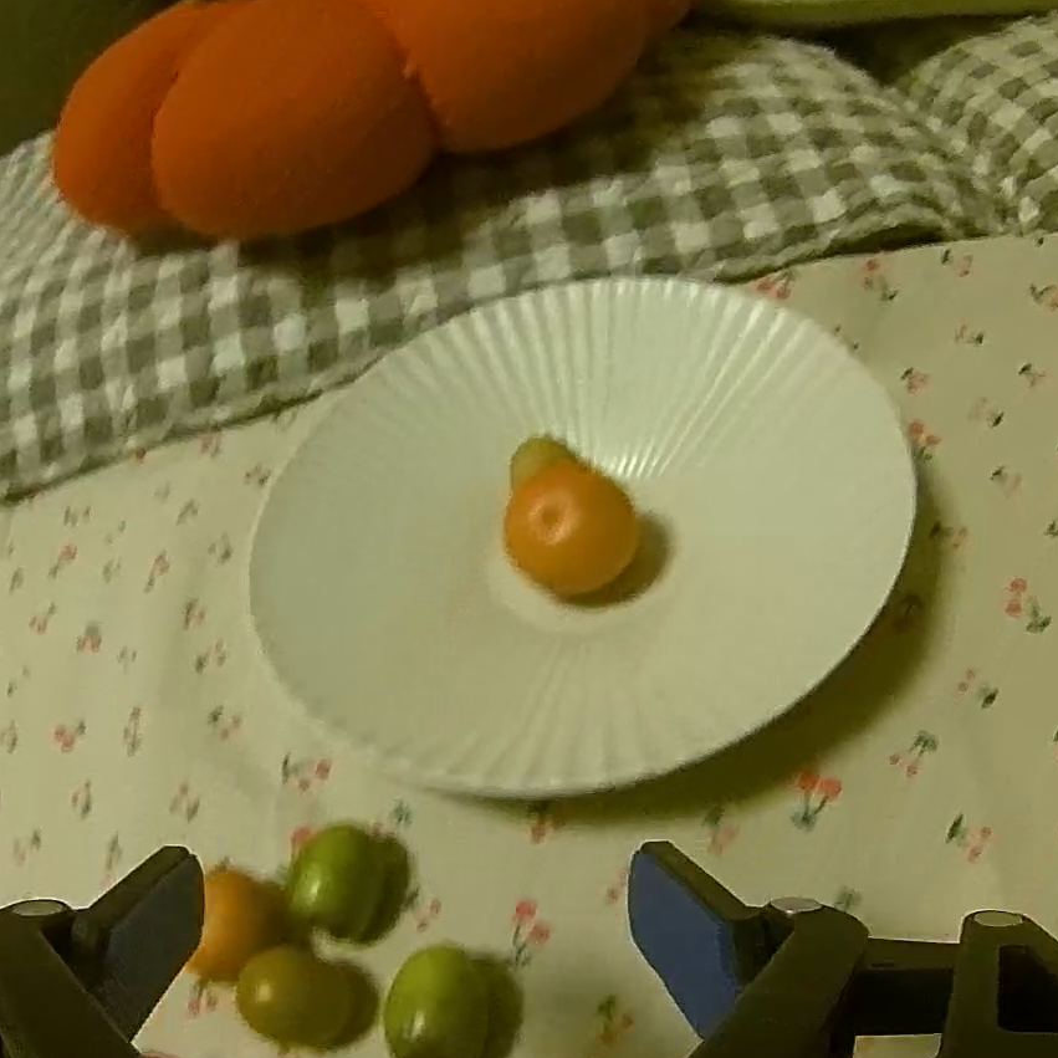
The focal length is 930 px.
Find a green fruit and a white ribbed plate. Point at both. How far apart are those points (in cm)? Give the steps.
Green fruit: at (440, 995), depth ≈ 21.6 cm
White ribbed plate: at (730, 417), depth ≈ 29.4 cm
Offset across the image ≈ 19.0 cm
Depth offset = 29.4 − 21.6 = 7.8 cm
Total distance = √(offset across the image² + depth offset²) = √(19.0² + 7.8²) = 20.5 cm
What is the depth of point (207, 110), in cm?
34.6
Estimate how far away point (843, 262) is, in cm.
31.8
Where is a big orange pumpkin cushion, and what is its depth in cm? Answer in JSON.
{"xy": [302, 102], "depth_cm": 33.6}
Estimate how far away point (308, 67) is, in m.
0.333
